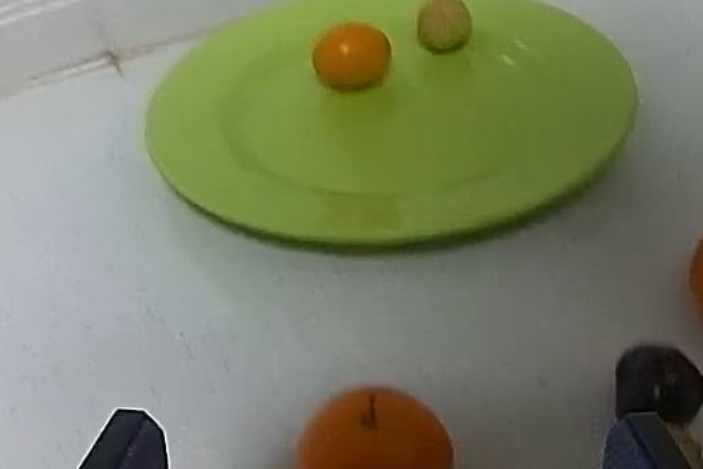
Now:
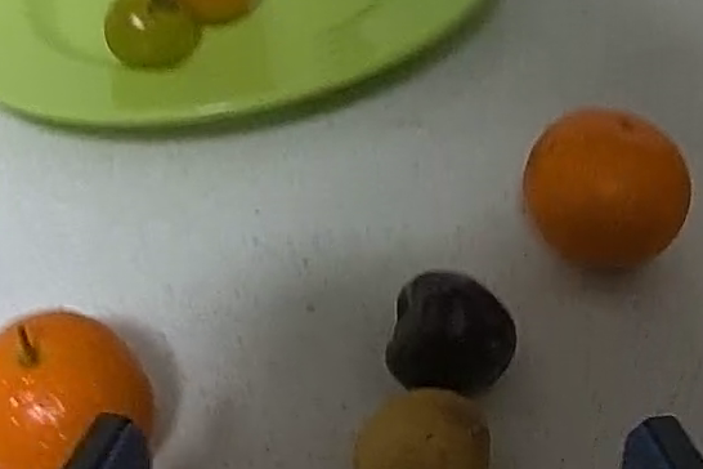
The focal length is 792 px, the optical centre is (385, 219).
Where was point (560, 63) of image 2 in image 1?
[685, 184]
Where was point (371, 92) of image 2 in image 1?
[544, 213]
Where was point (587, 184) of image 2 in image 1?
out of view
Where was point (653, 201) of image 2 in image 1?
out of view
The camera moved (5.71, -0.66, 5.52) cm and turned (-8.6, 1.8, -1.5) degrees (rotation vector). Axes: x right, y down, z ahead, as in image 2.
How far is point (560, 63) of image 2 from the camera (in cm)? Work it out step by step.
Match in image 1: (685, 184)
Lens distortion: too large to triangulate
Estimated depth ≈ 25.1 cm
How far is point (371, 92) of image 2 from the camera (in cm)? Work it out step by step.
Match in image 1: (544, 213)
Lens distortion: small
With the camera's turn undone = (544, 213) rotated by (8.6, -1.8, 1.5) degrees = (522, 97)
Parallax in x = 522 - 371 = 151 px
Pixels from centre = 522 - 385 = 137 px
Depth = (focal length * move right - pixels from centre * move ahead) / parallax = (792 * 5.71 - 137 * 5.52) / 151 = (4522.32 - 756.24) / 151 = 3766.08 / 151 = 24.9 cm
